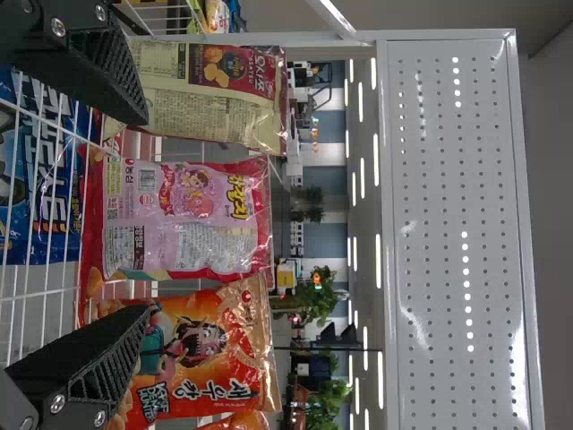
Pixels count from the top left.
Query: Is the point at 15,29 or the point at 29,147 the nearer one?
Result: Going with the point at 15,29.
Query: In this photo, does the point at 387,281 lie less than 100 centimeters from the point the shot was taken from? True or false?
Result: true
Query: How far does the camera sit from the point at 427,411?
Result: I'd say 43.7 centimeters.
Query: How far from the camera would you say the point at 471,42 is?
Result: 48.3 centimeters.
